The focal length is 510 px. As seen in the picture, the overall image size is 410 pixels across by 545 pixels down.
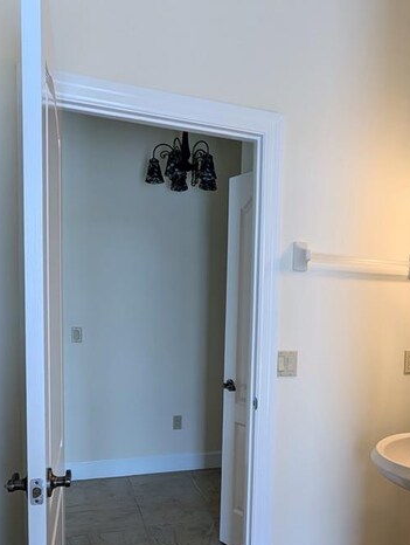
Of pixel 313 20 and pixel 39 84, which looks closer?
pixel 39 84

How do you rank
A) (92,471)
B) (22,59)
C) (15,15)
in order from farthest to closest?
(92,471)
(15,15)
(22,59)

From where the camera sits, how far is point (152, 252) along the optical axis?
13.0 feet

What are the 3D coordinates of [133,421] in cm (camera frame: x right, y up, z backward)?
(-55, -115, -386)

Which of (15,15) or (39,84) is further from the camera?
(15,15)

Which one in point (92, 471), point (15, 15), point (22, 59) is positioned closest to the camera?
point (22, 59)

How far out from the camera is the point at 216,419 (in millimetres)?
4043

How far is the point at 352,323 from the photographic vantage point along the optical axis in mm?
2250

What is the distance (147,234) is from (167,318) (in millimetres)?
640

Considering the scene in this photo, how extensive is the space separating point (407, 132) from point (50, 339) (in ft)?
6.06

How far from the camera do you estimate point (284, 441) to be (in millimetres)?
2131

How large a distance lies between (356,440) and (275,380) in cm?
54

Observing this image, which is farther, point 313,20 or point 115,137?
point 115,137

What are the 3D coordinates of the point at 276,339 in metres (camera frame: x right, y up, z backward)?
(0.30, -0.29, -2.13)

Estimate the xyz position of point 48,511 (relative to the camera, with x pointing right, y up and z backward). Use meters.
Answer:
(-0.37, -0.57, -1.18)

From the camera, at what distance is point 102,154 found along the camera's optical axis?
152 inches

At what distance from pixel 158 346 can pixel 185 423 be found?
660 mm

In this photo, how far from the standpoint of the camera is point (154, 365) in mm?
3927

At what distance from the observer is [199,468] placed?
13.0 ft

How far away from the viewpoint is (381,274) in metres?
2.29

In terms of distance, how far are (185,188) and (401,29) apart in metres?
1.84

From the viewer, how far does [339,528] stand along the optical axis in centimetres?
220

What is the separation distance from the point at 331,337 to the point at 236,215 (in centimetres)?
90
